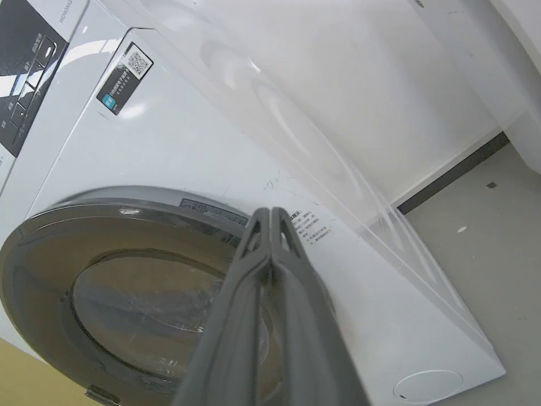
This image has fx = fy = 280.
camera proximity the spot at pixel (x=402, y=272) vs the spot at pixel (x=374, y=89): spot at pixel (x=402, y=272)
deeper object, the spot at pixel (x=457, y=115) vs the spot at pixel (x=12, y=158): spot at pixel (x=457, y=115)
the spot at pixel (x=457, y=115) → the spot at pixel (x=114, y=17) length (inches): 31.4
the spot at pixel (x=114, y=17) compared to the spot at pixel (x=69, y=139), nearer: spot at pixel (x=114, y=17)
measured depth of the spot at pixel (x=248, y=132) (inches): 10.3
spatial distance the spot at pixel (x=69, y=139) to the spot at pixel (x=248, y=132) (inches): 7.5
